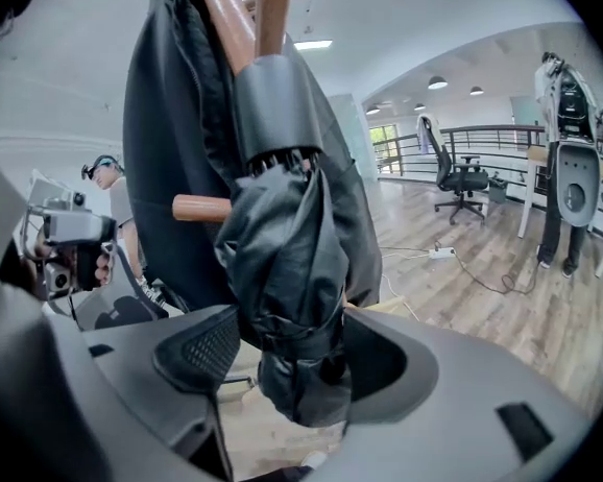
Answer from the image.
Where in the image do you see a peg, and how far from the camera (in millimeters)?
Answer:
(203,209), 102 mm
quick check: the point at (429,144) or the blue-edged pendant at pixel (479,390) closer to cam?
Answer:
no blue-edged pendant in this image
Find a folded black umbrella and give the pixel.
Answer:
(290,250)
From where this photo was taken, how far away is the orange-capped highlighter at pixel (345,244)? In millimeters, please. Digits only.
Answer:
can't see any orange-capped highlighter
